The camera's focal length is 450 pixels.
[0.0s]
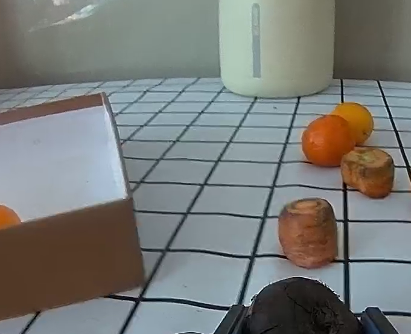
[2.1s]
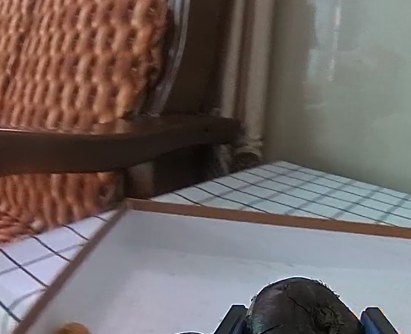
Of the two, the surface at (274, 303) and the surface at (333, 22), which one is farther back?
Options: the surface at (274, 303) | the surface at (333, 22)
the surface at (333, 22)
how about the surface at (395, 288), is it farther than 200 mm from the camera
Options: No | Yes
Yes
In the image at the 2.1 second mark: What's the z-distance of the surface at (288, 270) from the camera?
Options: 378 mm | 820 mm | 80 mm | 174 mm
378 mm
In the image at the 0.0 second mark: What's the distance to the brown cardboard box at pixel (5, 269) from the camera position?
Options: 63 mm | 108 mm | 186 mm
186 mm
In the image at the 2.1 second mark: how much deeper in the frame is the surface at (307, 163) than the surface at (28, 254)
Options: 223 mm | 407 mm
407 mm
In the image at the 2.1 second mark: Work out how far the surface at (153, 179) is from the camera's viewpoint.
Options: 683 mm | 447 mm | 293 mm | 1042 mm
683 mm
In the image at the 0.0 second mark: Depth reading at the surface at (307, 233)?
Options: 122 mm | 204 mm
204 mm
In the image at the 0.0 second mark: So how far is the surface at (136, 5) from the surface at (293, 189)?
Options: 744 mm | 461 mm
461 mm
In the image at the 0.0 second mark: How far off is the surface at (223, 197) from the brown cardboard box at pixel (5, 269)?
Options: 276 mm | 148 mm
148 mm
